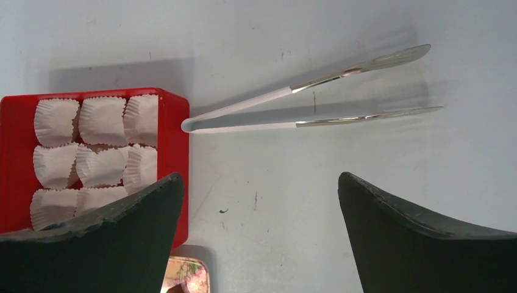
<question>Is the red box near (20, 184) less than 0.9 m from the gripper's fingertips? Format: JSON</question>
<answer>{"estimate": true}</answer>
